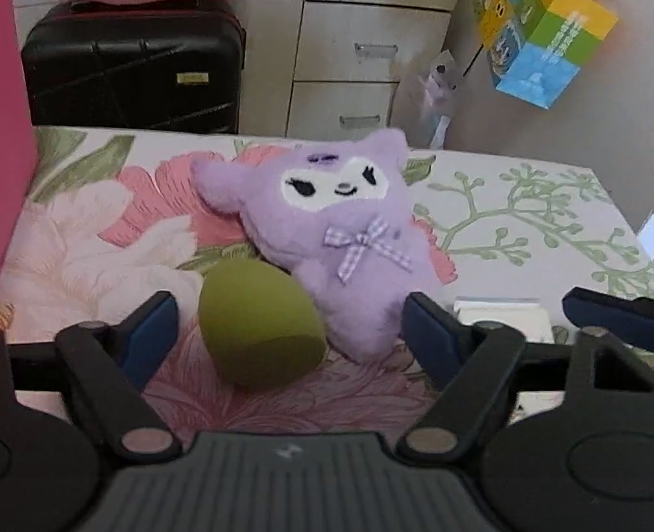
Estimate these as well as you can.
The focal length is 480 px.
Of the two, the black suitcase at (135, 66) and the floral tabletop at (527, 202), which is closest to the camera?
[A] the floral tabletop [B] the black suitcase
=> [A]
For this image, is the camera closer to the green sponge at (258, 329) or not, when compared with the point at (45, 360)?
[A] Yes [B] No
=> [B]
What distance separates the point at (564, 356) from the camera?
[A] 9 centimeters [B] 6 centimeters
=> [A]
